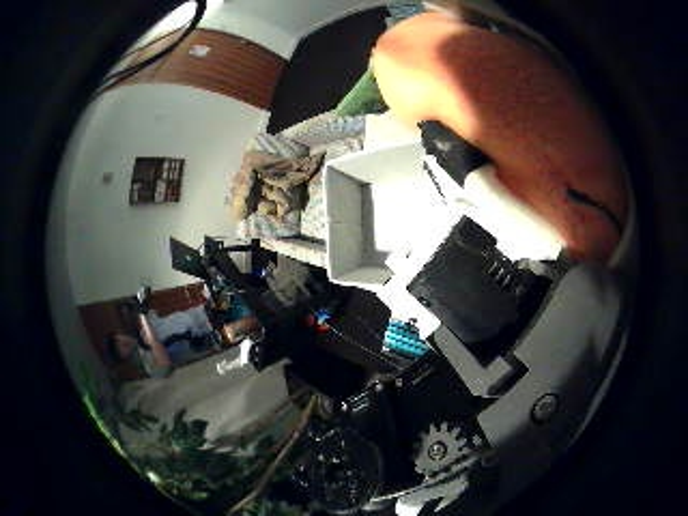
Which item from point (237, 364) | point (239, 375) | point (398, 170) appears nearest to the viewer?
point (398, 170)

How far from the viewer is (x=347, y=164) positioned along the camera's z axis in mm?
291

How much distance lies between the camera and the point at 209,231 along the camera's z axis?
1863 millimetres

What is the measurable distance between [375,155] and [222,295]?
1192 millimetres

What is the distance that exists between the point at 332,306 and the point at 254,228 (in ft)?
2.34

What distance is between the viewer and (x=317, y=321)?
116.9cm

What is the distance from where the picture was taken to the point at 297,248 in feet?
2.85

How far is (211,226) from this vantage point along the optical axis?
6.137 ft

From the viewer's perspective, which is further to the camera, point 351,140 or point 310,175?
point 310,175

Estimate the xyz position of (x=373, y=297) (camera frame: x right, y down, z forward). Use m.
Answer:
(0.246, 0.331, 1.185)

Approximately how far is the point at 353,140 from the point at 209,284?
124.0 cm

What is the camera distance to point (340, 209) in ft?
1.09

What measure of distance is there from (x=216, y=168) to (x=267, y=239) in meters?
1.71

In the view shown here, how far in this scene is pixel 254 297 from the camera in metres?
0.78

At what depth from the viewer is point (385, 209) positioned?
38.5cm

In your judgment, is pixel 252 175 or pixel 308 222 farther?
pixel 308 222

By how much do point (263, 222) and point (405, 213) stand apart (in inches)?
32.26

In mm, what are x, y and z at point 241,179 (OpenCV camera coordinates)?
(-521, -394, 729)

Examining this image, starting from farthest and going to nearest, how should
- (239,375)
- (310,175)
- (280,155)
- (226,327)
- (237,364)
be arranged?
(239,375) → (310,175) → (280,155) → (237,364) → (226,327)

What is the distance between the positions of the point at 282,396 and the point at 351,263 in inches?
87.38

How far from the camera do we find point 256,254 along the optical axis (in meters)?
2.23

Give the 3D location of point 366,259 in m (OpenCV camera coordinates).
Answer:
(0.069, 0.014, 0.422)
